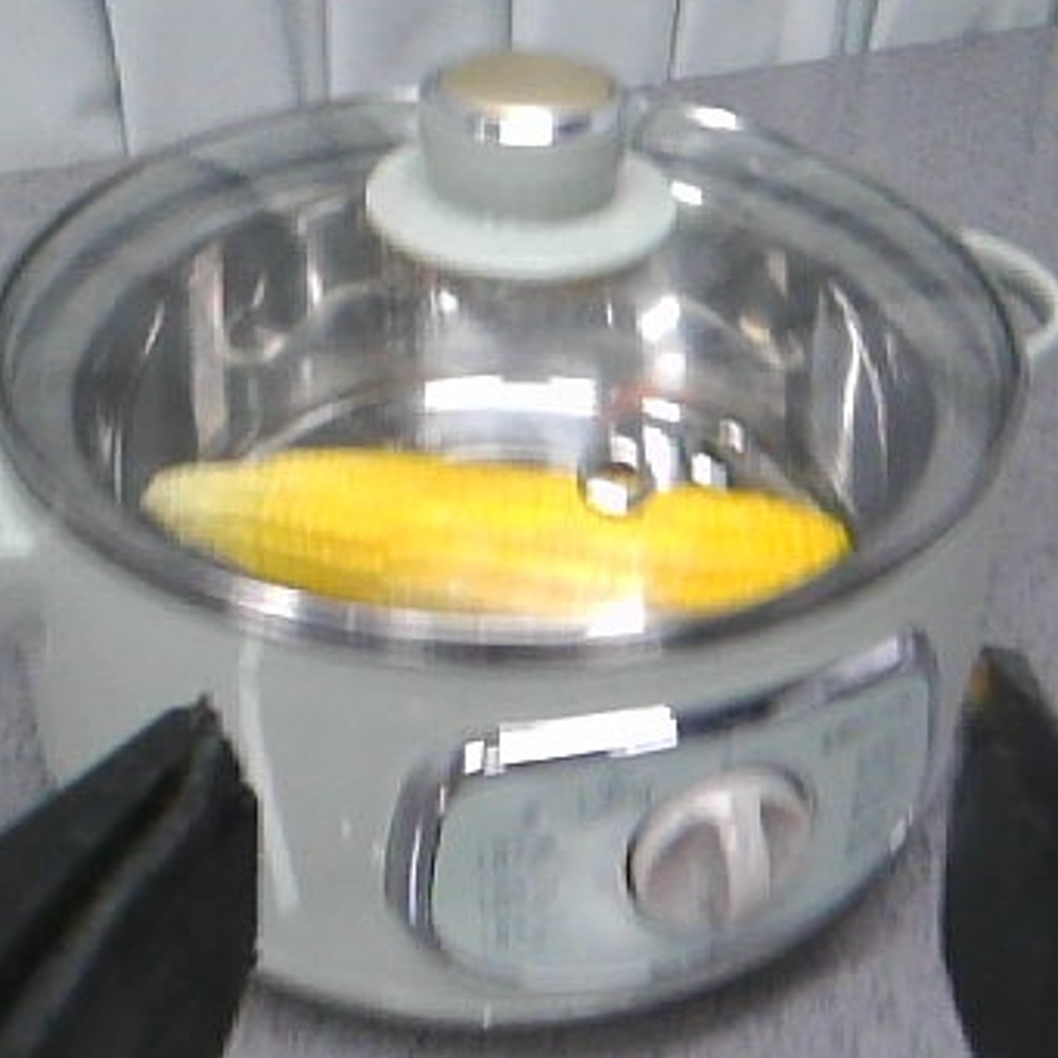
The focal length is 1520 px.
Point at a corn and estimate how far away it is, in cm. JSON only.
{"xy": [404, 529], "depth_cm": 36.5}
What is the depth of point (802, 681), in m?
0.291
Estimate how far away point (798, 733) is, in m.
0.293
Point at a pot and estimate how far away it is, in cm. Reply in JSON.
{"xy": [563, 808], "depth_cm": 28.2}
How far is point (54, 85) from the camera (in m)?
0.664
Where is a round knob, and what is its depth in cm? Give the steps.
Position in the image: (721, 845)
Edge pixels: (633, 896), (808, 808)
Size in the image = √((808 - 633)² + (896 - 808)²) = 196 px
True size ≈ 3.9 cm
Depth = focal length · true size / size in the image = 1520 · 3.9 / 196 = 30.2 cm
